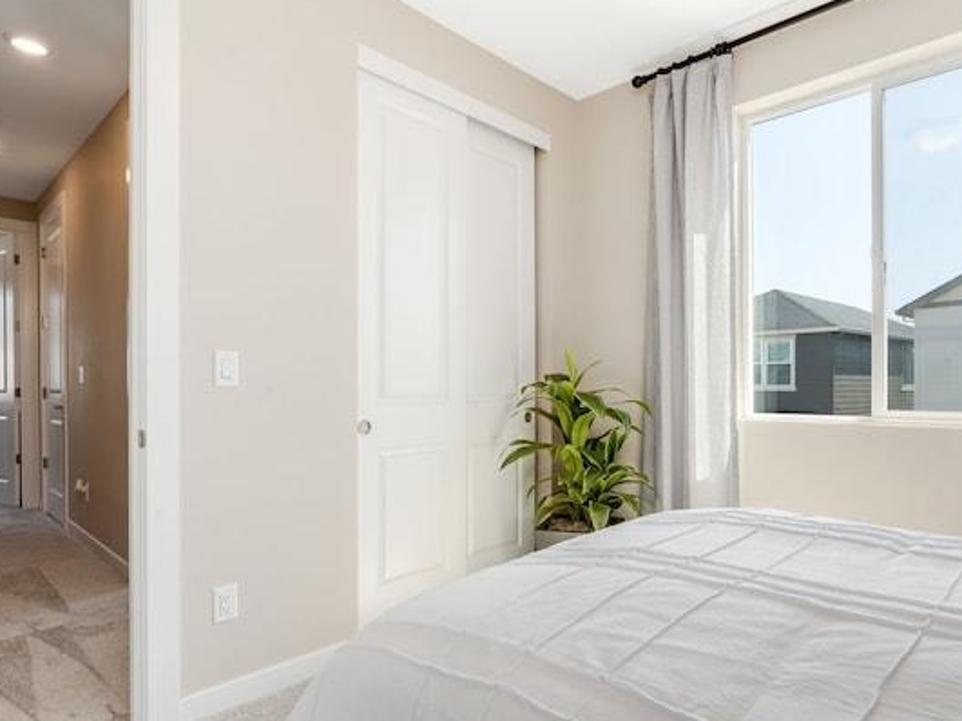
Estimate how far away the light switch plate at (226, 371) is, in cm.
201.1
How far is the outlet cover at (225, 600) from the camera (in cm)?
201.0
